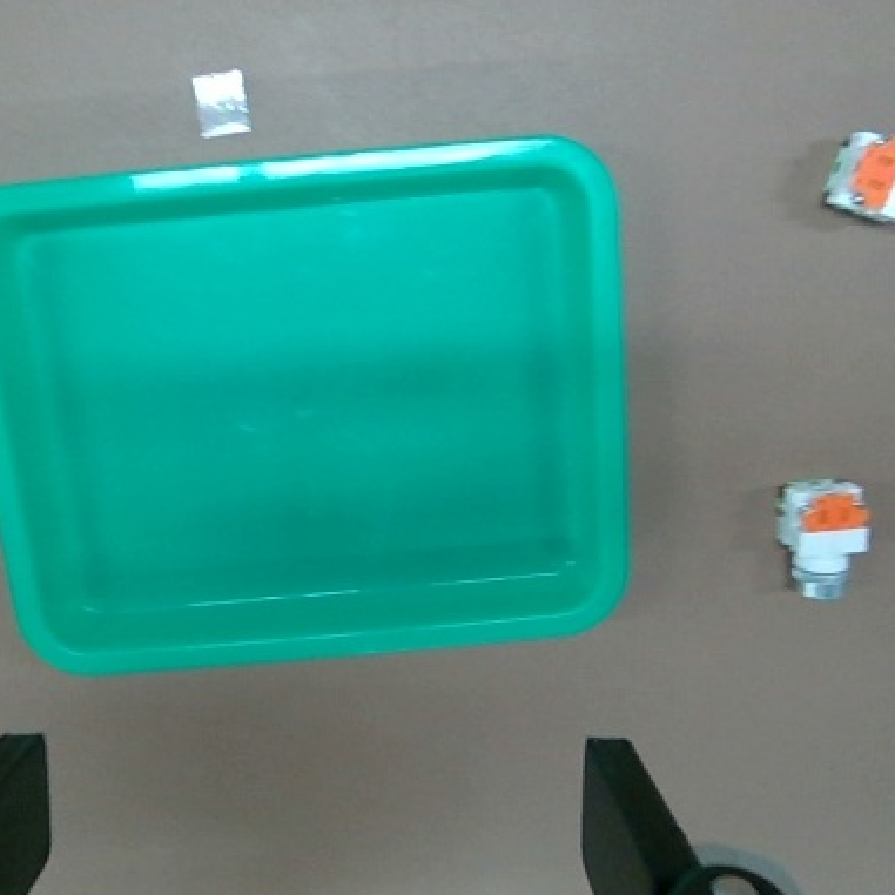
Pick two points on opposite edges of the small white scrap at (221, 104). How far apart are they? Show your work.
True size ≈ 3.0 cm
Opposite edges: (216, 74), (227, 134)
Apparent size = sqrt((227 - 216)^2 + (134 - 74)^2) = 61 px
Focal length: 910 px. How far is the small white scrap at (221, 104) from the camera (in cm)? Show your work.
Depth = focal length * true size / apparent size = 910 * 3.0 / 61 = 44.8 cm
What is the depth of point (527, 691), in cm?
55.1
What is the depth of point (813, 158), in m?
0.47
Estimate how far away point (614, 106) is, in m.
0.47
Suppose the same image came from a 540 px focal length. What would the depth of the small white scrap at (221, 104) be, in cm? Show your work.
Depth = focal length * true size / apparent size = 540 * 3.0 / 61 = 26.6 cm
